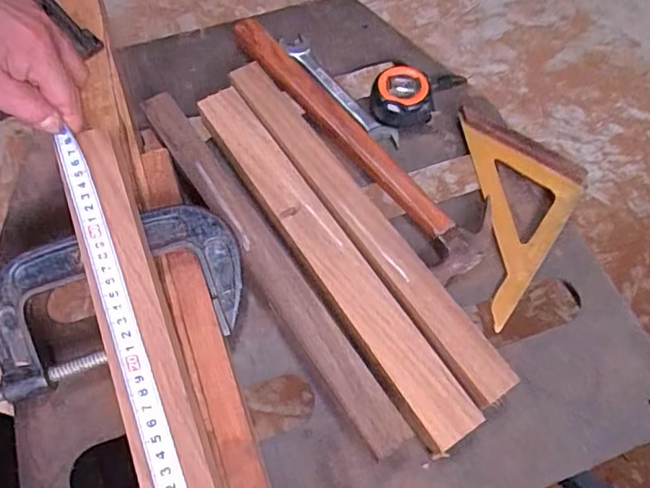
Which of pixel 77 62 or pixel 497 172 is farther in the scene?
pixel 497 172

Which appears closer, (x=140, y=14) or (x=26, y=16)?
(x=26, y=16)

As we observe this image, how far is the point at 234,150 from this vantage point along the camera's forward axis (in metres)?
0.48

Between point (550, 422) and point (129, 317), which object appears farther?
point (550, 422)

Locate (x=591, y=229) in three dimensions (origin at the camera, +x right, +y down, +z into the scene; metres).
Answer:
(0.705, -0.039, 1.361)

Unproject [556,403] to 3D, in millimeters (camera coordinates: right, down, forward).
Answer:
(186, 128, 412)

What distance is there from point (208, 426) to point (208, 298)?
9.5 centimetres

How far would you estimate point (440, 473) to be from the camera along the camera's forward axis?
387 mm

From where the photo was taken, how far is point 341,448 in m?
0.39

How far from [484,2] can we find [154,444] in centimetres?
175.0

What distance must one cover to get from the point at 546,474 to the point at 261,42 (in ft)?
1.57

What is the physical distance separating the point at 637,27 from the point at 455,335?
168.3 centimetres

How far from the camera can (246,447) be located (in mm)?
357

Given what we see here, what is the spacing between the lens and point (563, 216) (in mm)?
472

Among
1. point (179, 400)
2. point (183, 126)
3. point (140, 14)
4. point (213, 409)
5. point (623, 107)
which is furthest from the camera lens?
point (140, 14)

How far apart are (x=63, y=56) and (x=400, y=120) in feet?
0.98

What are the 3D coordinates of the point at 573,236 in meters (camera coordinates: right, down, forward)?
(0.228, -0.007, 0.472)

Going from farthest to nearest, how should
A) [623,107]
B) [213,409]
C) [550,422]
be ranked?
[623,107]
[550,422]
[213,409]

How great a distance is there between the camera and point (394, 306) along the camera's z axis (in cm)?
41.1

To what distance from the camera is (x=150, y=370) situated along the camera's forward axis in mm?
332

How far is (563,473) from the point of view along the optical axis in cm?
38.9

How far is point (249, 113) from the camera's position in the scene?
496mm

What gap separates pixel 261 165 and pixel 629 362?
35.8 cm
